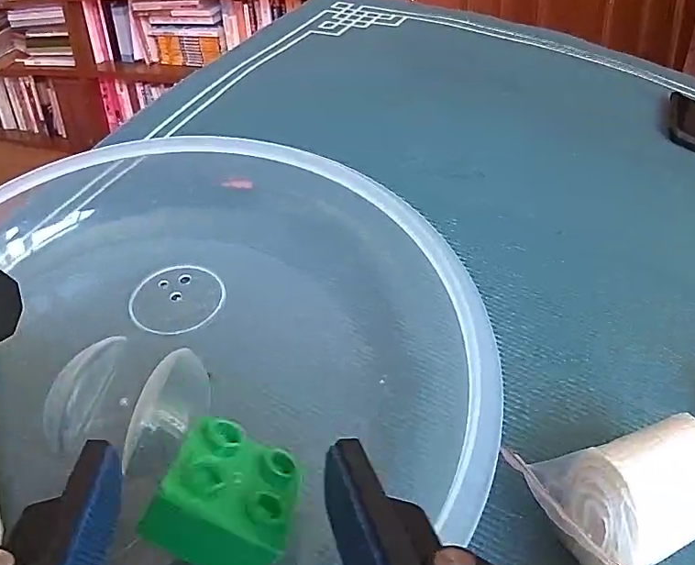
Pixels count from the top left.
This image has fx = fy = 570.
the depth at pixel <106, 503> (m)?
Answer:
Around 0.092 meters
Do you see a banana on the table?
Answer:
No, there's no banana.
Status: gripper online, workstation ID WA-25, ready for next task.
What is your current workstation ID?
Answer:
WA-25
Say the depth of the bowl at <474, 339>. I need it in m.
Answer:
Around 0.151 meters
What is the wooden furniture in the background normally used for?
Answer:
Storing books.
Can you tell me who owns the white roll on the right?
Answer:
I can't tell who owns it from a photo.
